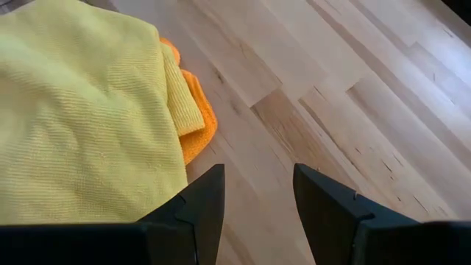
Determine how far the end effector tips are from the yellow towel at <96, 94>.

13.2 cm.

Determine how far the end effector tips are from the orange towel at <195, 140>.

10.2 cm.

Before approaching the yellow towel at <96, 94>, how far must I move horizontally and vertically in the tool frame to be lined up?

Left: 11.1 cm and up: 2.3 cm.

